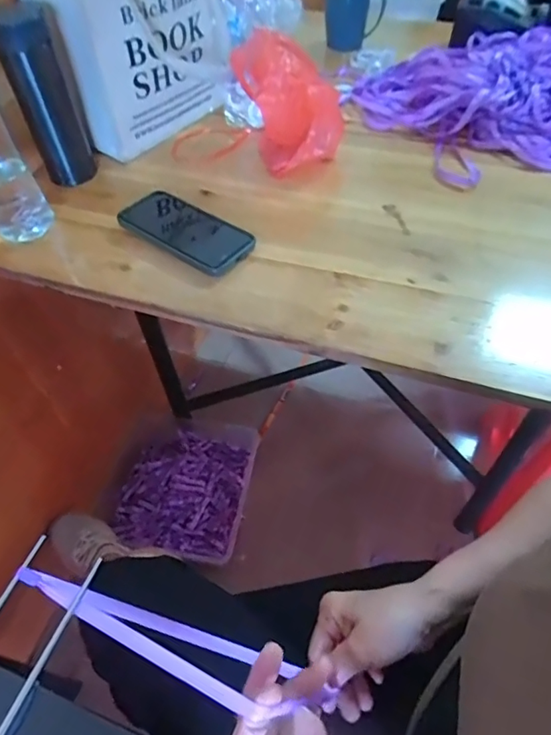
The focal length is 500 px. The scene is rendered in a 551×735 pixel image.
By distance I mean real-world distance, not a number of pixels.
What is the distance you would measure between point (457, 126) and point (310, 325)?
1.392 feet

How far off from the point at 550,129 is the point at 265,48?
0.399 m

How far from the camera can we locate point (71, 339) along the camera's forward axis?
2.777ft

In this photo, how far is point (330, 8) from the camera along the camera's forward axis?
92.1cm

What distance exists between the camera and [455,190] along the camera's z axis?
0.649m

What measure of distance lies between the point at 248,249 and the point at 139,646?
0.412 meters

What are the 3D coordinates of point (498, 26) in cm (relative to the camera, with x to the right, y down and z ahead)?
(39.0, -59.4, 87.3)

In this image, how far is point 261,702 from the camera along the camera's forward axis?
0.288 meters

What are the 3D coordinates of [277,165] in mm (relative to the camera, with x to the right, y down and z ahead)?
(3, -276, 683)

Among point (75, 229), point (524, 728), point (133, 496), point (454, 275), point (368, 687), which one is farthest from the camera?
point (133, 496)

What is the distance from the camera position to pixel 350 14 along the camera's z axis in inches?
35.68

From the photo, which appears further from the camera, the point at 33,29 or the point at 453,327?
the point at 33,29

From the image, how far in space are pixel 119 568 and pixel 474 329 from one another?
425 millimetres

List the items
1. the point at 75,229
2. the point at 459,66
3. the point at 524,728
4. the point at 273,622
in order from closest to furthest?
the point at 524,728 → the point at 273,622 → the point at 75,229 → the point at 459,66

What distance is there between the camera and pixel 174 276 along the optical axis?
56.9 centimetres

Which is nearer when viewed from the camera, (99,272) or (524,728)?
(524,728)

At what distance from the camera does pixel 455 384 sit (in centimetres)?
47.3

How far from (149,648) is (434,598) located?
8.56 inches

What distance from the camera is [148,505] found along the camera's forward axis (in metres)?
1.055

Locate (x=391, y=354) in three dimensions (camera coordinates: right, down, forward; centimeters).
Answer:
(11.2, -1.3, 48.5)

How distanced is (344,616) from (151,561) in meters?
0.213

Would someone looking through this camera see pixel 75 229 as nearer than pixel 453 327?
No

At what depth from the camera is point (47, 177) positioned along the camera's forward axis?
2.262ft
